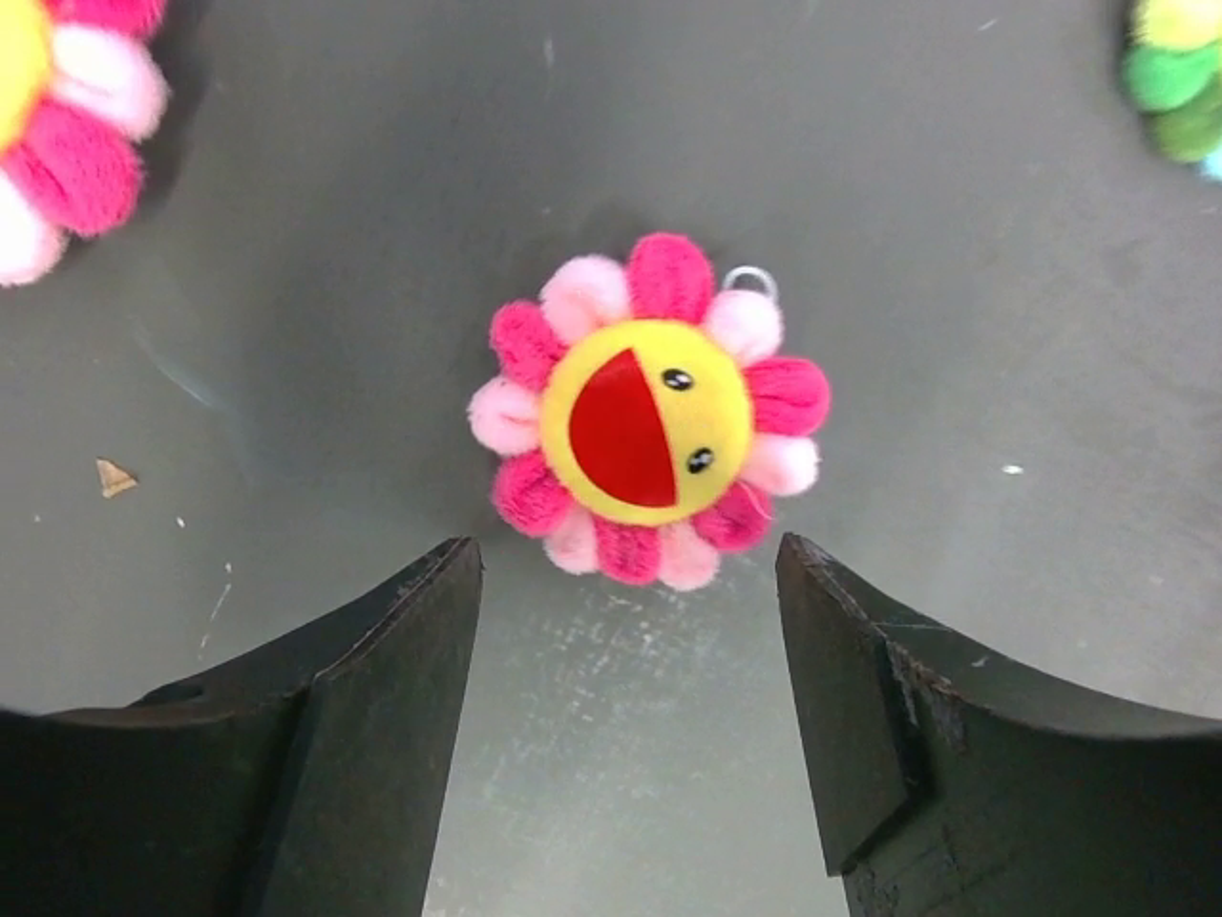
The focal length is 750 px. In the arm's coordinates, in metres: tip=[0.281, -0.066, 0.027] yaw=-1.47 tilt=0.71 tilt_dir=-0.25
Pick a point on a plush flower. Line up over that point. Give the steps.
Plush flower: pixel (646, 419)
Where the gripper would land: (625, 555)
Gap right in the image: about 0.002 m
Gap up in the image: about 0.029 m
Image right, in the arm's axes = (cos(yaw), sin(yaw)) = (cos(-1.47), sin(-1.47)) = (0.101, -0.995)
Image up, in the arm's axes = (-sin(yaw), cos(yaw)) = (0.995, 0.101)
Move = gap right * image right + gap up * image up = 0.002 * (0.101, -0.995) + 0.029 * (0.995, 0.101) = (0.029, 0.001) m
Goal = tip + move = (0.281, -0.066) + (0.029, 0.001) = (0.310, -0.065) m
Length of the move = sqrt(0.029^2 + 0.001^2) = 0.029 m
Lined up already (within 0.02 m)? 0.029 >= 0.02, so no
